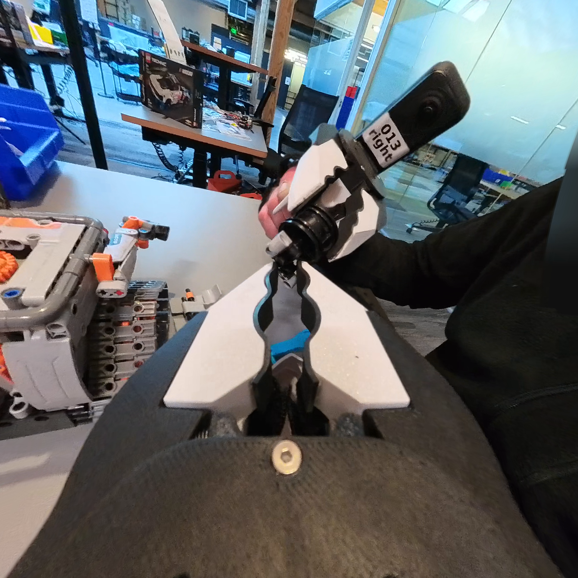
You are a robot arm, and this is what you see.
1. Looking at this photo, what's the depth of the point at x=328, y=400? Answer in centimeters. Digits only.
6.8
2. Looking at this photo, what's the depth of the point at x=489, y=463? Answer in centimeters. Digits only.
5.2
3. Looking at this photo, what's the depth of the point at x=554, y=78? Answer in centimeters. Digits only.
181.0
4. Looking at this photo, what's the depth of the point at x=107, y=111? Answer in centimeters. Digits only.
350.4
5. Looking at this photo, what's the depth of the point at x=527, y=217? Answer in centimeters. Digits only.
29.5
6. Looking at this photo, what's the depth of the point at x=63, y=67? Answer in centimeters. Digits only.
315.4
